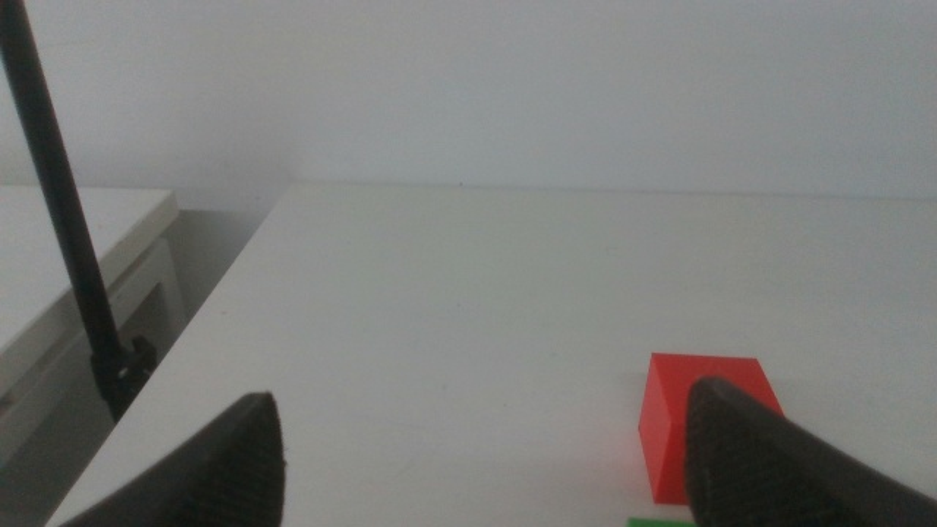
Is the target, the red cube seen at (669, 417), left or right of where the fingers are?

right

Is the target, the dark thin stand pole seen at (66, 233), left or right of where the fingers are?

left

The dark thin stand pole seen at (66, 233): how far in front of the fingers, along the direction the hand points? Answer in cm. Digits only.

32.8

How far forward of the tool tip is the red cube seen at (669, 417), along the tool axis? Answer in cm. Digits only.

16.0

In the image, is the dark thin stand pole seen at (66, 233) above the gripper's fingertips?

yes

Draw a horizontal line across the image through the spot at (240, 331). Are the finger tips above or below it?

below

